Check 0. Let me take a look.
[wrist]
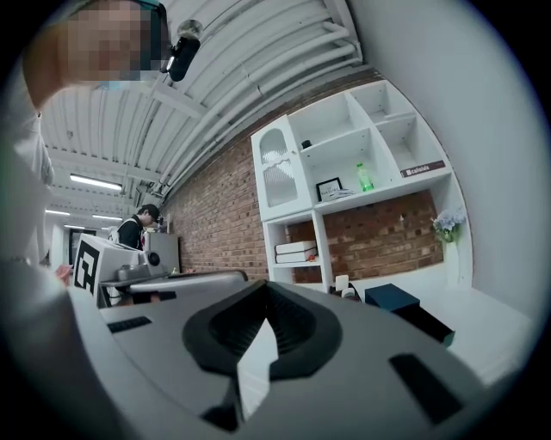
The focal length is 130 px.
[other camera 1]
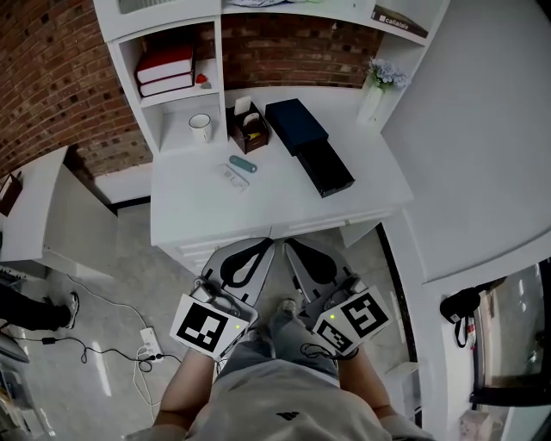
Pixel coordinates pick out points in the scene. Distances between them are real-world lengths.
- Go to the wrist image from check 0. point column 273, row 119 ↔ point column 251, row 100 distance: 12.5 inches
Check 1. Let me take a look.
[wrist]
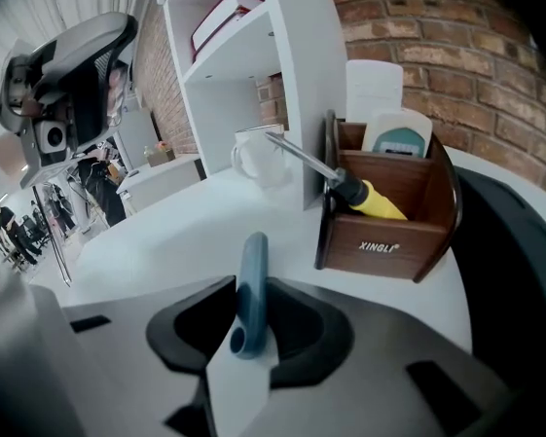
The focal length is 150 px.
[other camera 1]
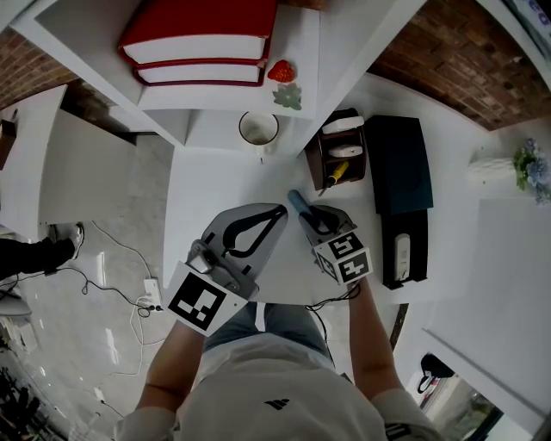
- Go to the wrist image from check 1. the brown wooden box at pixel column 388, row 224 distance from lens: 3.3 inches
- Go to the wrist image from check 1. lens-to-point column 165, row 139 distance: 58.5 inches
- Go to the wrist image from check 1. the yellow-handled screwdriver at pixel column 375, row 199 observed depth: 3.4 inches
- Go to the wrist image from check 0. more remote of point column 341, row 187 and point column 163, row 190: point column 163, row 190
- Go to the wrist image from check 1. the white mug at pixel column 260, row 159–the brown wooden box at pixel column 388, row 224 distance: 6.8 inches
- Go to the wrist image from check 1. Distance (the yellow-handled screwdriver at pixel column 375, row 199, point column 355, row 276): 2.8 inches
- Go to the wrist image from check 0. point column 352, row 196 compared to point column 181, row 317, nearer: point column 181, row 317
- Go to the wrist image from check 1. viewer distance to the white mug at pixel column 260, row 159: 7.9 inches
